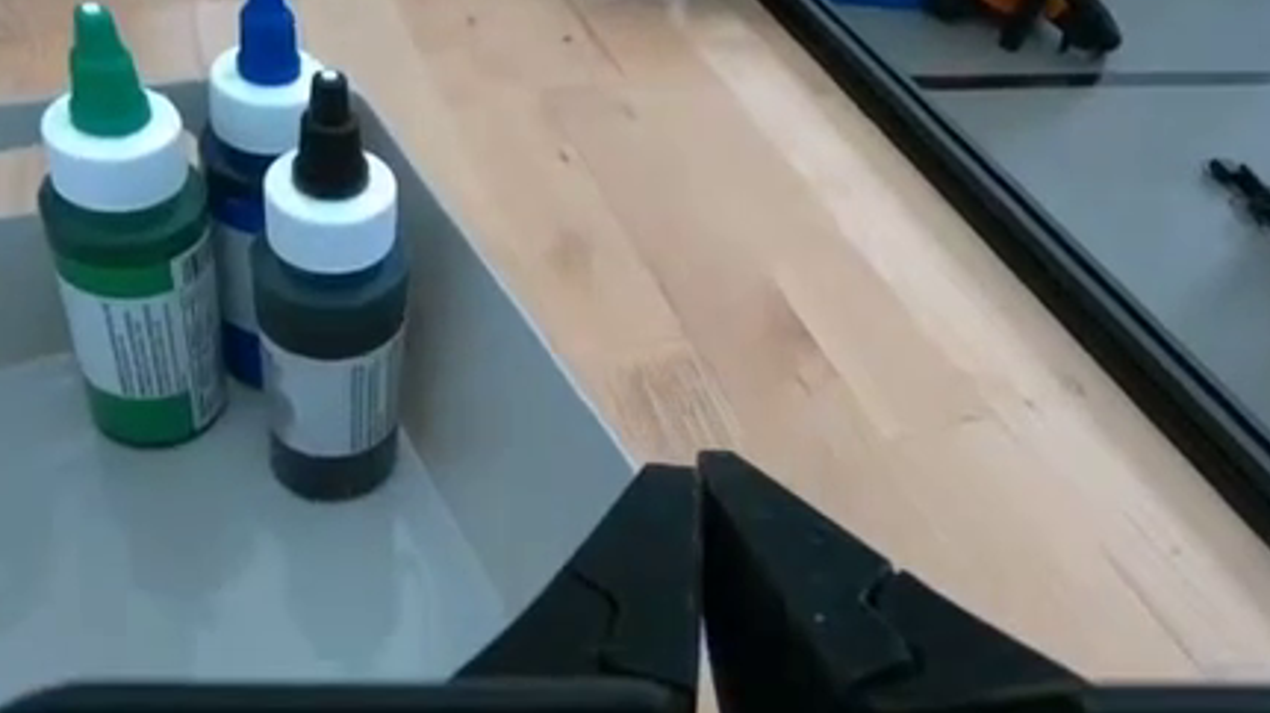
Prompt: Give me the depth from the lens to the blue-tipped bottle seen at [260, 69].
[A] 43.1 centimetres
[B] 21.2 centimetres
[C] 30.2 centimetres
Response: [B]

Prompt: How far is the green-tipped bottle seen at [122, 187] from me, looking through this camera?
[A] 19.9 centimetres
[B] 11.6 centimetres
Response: [A]

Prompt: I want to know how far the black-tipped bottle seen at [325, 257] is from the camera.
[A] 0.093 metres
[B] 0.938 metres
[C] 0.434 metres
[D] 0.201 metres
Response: [D]

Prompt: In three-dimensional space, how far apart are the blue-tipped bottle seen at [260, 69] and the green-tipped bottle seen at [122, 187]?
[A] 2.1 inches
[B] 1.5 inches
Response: [B]

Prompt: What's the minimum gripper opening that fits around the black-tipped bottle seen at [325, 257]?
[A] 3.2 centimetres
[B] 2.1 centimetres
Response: [A]

